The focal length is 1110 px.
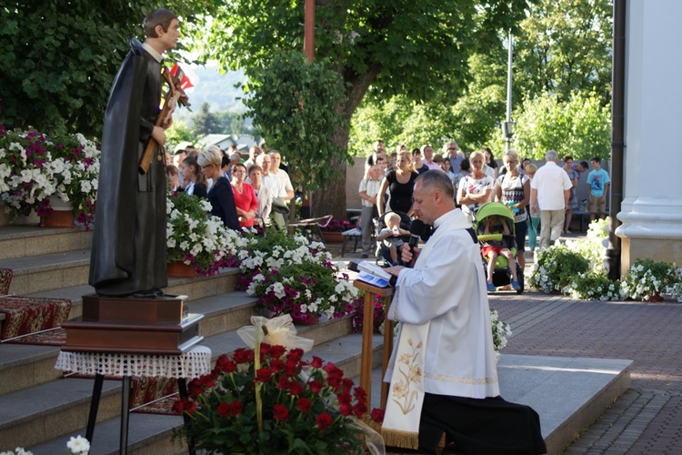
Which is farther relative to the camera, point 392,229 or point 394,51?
point 394,51

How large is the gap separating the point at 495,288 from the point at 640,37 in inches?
178

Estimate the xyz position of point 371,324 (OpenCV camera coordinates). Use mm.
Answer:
(189, 602, 6906)

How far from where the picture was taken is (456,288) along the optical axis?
268 inches

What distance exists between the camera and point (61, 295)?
26.4 ft

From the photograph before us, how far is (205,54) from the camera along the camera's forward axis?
1051 inches

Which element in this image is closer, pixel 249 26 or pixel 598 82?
pixel 249 26

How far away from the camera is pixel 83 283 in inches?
341

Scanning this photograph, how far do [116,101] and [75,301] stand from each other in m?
2.57

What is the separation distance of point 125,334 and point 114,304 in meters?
0.17

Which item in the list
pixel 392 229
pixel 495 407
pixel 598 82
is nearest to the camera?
pixel 495 407

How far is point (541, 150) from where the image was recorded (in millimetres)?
49469

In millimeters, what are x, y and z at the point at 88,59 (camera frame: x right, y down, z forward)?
(-2371, -1577, 10438)

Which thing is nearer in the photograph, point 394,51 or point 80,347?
point 80,347

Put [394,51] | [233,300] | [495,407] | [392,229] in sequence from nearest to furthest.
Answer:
[495,407] < [233,300] < [392,229] < [394,51]

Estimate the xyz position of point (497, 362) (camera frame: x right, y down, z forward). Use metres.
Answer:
(1.44, 1.24, 10.16)

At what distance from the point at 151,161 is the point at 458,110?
48.9 metres

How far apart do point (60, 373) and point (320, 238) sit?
14285mm

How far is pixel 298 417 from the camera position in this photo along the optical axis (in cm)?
518

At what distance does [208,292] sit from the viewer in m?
9.69

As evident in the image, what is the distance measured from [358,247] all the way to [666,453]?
1568 centimetres

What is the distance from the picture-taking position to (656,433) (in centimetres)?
871

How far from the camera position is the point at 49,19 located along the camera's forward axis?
10.6 metres
